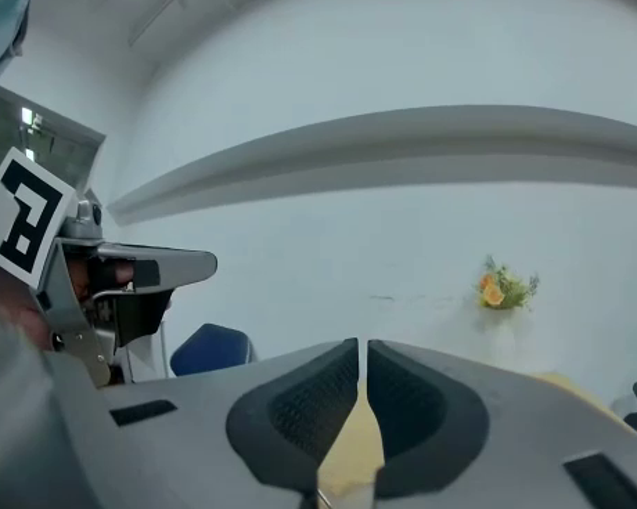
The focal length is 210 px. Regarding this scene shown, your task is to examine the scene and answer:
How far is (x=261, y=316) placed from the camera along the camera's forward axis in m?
0.813

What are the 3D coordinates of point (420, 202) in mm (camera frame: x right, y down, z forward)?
(312, -160, 579)

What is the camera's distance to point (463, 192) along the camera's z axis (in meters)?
0.521

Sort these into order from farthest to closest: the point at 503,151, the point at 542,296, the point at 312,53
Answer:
the point at 312,53 → the point at 503,151 → the point at 542,296

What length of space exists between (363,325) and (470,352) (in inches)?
13.34

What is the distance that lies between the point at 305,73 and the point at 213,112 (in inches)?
18.91

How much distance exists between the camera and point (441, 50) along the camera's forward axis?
405mm

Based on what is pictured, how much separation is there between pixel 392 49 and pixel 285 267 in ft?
2.816

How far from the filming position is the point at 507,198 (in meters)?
0.458

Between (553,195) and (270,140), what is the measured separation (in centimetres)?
97.7

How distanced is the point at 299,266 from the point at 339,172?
0.362 m

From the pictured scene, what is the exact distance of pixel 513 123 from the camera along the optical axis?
1.253 feet

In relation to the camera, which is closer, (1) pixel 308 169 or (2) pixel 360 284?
(2) pixel 360 284

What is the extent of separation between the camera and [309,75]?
0.603 m

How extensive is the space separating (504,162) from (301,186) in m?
0.721

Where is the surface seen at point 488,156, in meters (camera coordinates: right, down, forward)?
(0.533, -0.310, 0.484)

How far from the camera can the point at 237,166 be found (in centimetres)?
89.7

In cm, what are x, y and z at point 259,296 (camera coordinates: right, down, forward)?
(-22.9, 16.4, 81.7)

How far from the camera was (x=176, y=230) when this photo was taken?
110.3 centimetres

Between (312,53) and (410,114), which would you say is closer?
(410,114)

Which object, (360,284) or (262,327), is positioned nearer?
(360,284)

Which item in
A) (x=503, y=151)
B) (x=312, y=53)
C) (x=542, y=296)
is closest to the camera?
(x=542, y=296)

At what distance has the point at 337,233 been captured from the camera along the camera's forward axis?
0.692m
